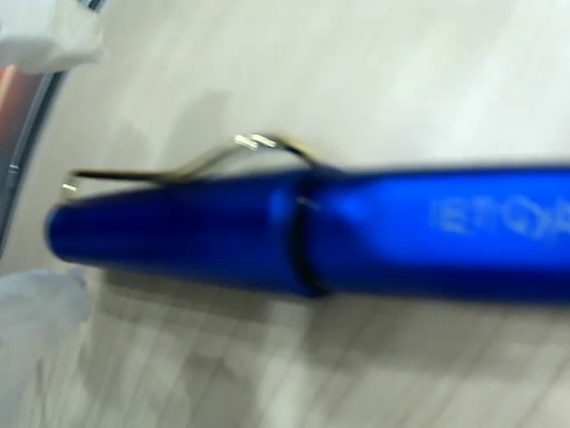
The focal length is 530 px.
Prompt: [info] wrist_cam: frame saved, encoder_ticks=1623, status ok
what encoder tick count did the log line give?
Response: 1623 ticks

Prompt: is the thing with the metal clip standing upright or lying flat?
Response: it's lying flat on its side.

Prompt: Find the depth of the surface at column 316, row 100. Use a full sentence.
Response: The camera sees the surface at column 316, row 100 at a depth of 2.8 inches.

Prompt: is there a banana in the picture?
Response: no, there's no banana in view.

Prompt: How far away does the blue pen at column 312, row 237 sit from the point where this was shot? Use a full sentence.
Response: The camera sees the blue pen at column 312, row 237 at a depth of 2.2 inches.

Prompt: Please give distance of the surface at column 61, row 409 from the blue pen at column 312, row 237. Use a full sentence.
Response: The distance of the surface at column 61, row 409 from the blue pen at column 312, row 237 is about 3.6 inches.

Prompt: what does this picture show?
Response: a blurry close-up of a shiny blue pen with a metal clip on a pale surface, with whitish gripper fingertips at the left edge.

